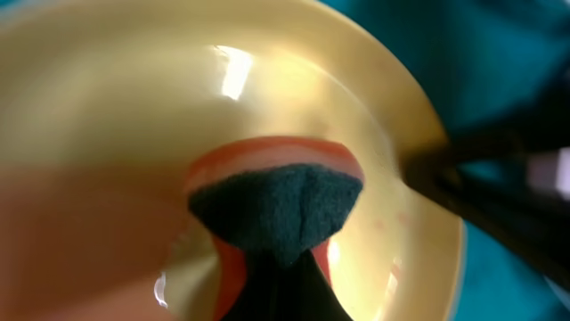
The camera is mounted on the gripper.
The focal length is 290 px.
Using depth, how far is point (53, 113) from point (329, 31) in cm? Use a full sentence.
The real-world distance between point (53, 113) and point (329, 31) is approximately 9.4 cm.
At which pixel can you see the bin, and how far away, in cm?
I'd need a view that shows the bin, and this one doesn't.
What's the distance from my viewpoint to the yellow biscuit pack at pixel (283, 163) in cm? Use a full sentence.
I can't answer that: there isn't a yellow biscuit pack in the photo.
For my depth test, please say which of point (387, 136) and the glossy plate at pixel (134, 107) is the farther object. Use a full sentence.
Of point (387, 136) and the glossy plate at pixel (134, 107), the one farther from the camera is point (387, 136).
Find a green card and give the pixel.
I can't see the green card here.
